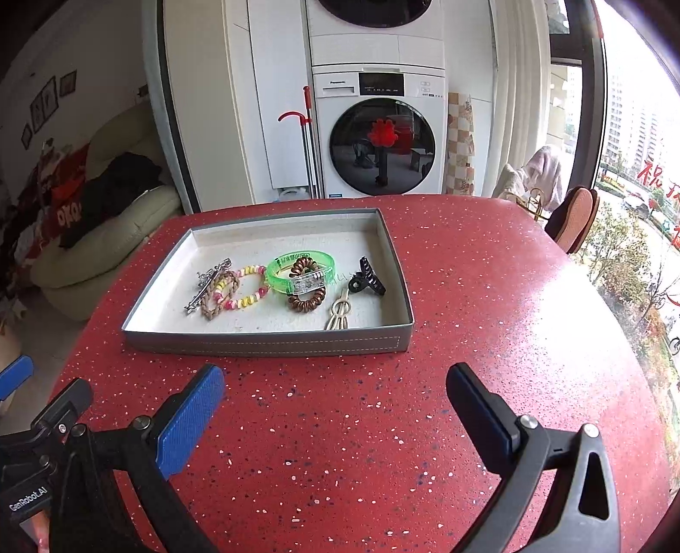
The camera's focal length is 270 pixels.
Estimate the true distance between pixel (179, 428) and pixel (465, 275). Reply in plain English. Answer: Around 31.2 cm.
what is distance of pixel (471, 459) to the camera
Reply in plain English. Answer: About 14.0 cm from the camera.
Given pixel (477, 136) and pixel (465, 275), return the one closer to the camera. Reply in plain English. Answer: Pixel (465, 275) sits closer.
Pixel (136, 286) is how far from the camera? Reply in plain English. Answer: 32.7 cm.
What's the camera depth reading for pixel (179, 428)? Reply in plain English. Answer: Looks like 6.3 cm.
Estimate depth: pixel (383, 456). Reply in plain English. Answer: Around 15.2 cm.
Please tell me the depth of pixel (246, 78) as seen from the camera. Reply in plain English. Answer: I'd estimate 84.6 cm.
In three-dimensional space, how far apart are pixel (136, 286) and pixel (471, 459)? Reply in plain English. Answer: The distance is about 47.2 cm.
